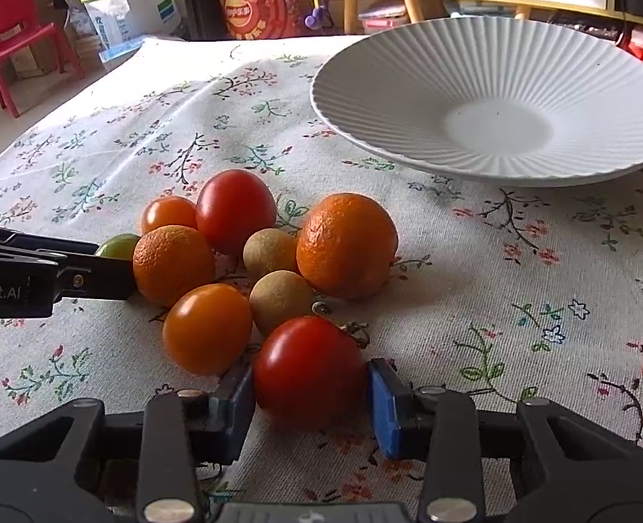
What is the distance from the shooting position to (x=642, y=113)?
19.7cm

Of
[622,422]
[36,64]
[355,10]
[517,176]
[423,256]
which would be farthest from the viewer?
[36,64]

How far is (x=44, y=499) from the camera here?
5.2cm

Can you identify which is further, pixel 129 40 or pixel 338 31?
pixel 129 40

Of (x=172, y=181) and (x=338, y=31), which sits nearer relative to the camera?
(x=172, y=181)

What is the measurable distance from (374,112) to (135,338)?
6.40 inches

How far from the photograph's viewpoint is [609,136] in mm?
200

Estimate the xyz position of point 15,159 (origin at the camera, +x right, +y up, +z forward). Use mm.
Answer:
(-272, 91, 357)

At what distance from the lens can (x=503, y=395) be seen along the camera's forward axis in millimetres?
141

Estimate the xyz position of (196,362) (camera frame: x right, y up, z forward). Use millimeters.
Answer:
(-43, -35, 158)

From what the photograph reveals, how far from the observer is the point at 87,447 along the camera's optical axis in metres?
0.069

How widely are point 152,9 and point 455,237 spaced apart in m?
1.514

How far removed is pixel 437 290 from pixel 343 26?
1161 mm

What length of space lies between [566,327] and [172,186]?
0.218 m

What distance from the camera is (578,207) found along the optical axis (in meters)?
0.195

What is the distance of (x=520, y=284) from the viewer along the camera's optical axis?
168 millimetres

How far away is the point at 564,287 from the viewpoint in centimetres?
16.6

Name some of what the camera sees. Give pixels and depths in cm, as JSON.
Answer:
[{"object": "red tomato", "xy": [310, 370], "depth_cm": 12.1}, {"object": "white ribbed plate", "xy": [497, 110], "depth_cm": 26.0}]
